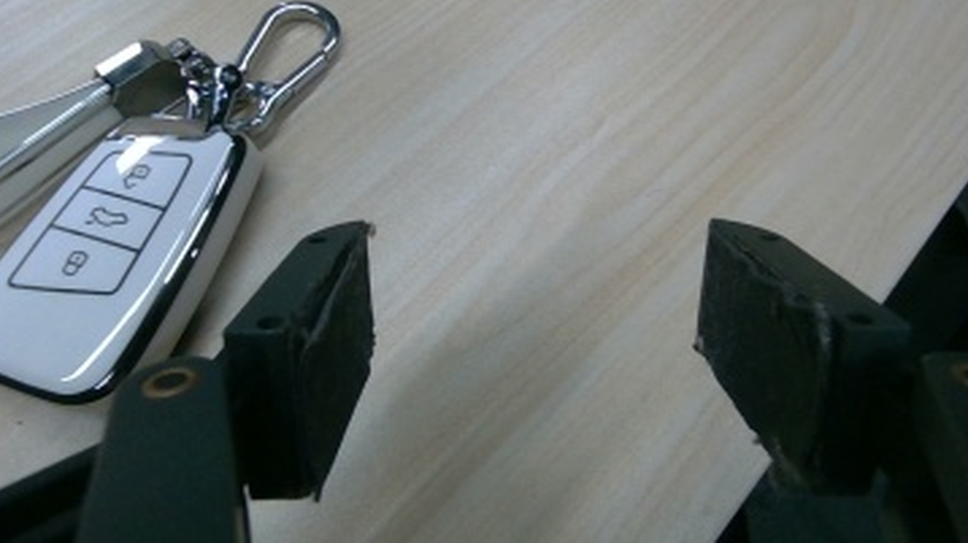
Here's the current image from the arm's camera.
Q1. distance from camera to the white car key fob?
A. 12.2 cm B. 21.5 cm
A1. A

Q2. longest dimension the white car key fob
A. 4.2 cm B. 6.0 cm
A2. B

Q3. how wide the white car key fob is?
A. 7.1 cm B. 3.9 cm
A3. B

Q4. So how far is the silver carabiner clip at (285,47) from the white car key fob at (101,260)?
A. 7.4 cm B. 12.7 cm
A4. A

